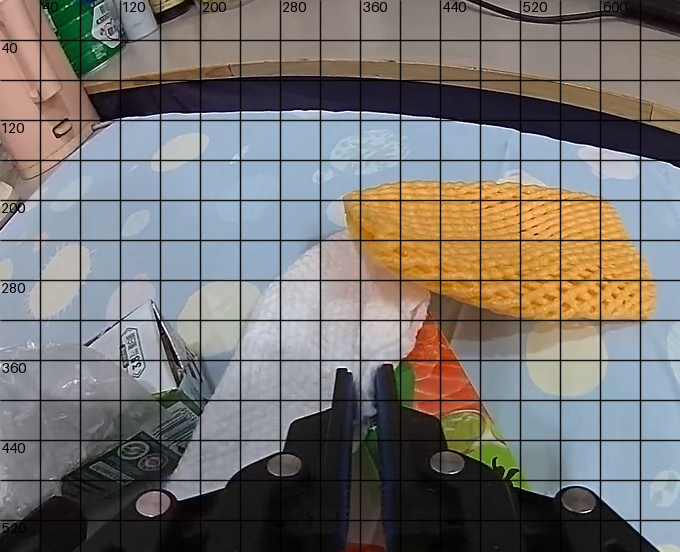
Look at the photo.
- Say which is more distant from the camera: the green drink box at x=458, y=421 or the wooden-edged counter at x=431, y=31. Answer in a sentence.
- The wooden-edged counter sits farther back.
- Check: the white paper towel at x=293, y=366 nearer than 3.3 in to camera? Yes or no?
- no
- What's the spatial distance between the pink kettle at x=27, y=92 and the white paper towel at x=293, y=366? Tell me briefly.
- Close to 20.6 in.
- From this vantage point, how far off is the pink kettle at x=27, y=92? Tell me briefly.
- Roughly 15.2 in.
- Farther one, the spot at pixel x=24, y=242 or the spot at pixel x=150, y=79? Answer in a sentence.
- The spot at pixel x=150, y=79 is the farther one.
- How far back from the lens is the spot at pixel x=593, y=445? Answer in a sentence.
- I'd estimate 4.8 in.
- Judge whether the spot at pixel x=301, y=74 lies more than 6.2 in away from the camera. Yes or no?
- yes
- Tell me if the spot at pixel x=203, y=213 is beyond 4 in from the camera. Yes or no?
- yes
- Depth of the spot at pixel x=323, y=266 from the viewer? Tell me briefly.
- About 6.2 in from the camera.
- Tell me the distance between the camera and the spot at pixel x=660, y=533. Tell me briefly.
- About 3.7 in.
